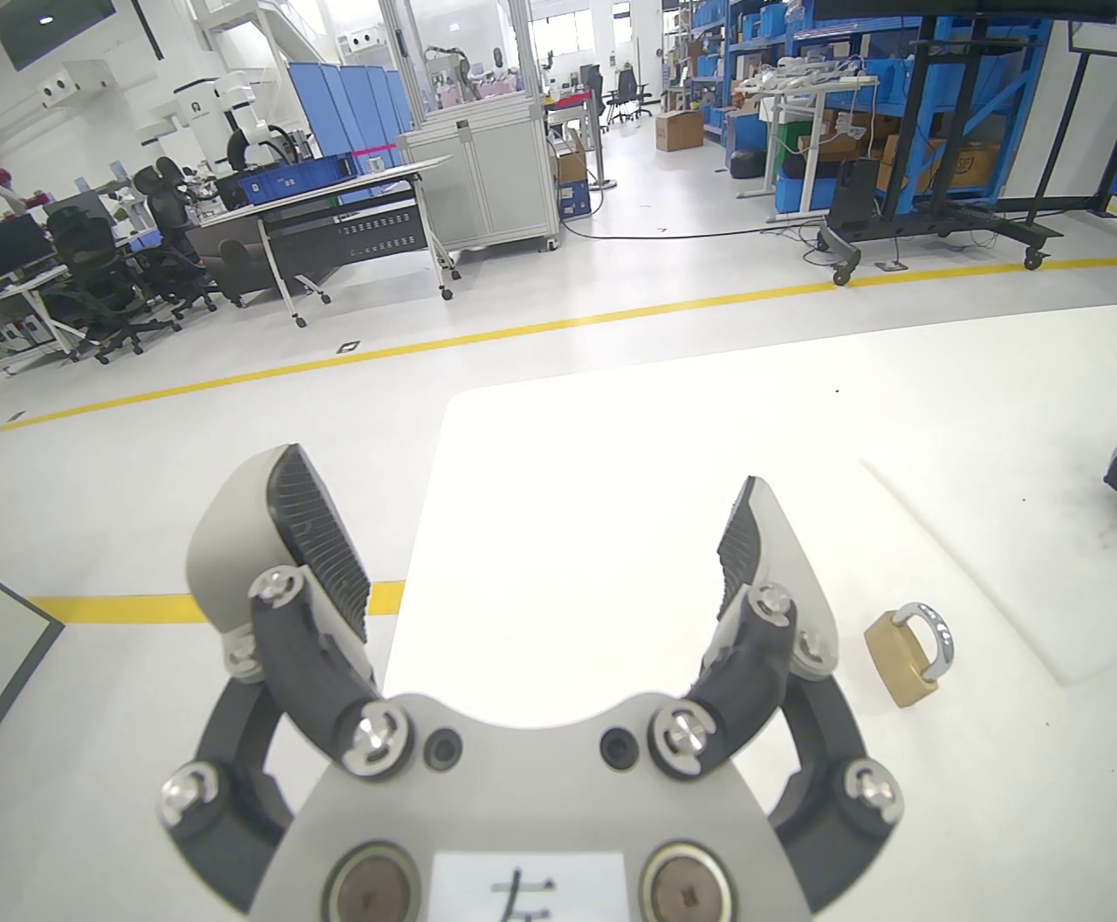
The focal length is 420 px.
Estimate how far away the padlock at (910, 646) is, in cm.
20.8
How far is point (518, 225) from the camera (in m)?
3.022
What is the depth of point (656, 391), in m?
0.448
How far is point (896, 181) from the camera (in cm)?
194.2
